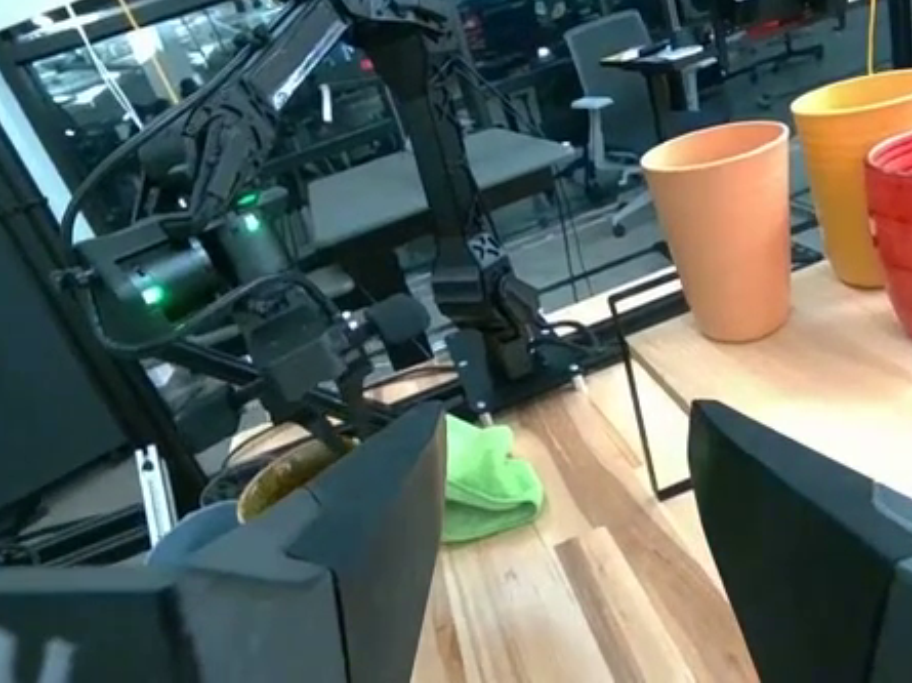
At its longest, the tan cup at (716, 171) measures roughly 13.7 cm.
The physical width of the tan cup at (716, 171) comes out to 7.3 cm.
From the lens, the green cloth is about 58.2 cm away.
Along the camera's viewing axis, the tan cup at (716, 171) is 37.3 cm out.
